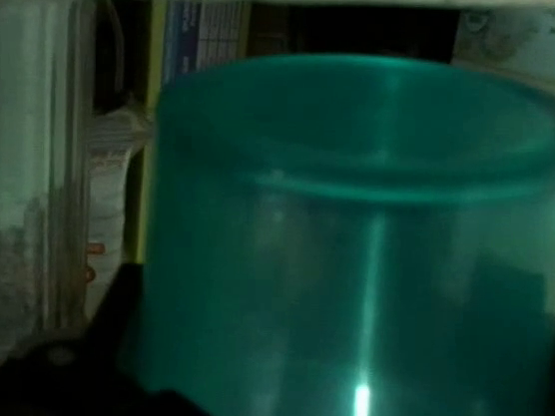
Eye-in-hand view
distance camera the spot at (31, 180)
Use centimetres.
19.6 centimetres
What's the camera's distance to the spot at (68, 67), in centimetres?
19.3 centimetres
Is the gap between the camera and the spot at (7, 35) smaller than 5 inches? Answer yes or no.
no
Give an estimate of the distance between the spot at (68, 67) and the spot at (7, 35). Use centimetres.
2.2 centimetres
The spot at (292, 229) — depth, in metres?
0.118 metres
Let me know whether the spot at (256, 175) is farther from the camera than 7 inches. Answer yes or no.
no
